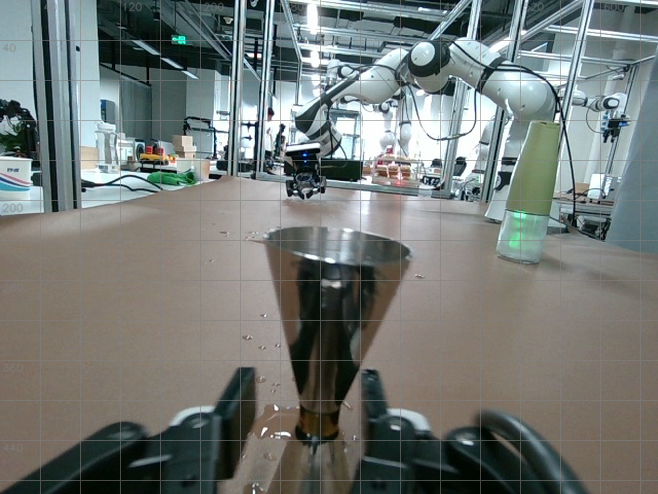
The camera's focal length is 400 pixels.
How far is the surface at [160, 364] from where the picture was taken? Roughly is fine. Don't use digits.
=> Twenty-six centimetres.
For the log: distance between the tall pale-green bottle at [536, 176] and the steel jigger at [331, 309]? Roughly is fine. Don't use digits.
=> Sixty-four centimetres.
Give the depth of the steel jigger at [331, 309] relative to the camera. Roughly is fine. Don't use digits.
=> Eleven centimetres.
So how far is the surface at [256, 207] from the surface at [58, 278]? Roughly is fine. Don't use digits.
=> Sixty-three centimetres.
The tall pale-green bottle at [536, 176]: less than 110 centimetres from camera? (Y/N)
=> Y.
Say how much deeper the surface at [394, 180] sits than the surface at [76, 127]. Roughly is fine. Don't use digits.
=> Two hundred three centimetres.
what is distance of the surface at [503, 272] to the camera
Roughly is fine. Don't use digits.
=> Sixty centimetres.
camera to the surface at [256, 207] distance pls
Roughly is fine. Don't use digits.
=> One hundred centimetres.
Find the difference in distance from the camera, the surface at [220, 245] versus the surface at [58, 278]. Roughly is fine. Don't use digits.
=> Nineteen centimetres.
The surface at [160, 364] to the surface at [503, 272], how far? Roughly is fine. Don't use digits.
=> Fifty centimetres.
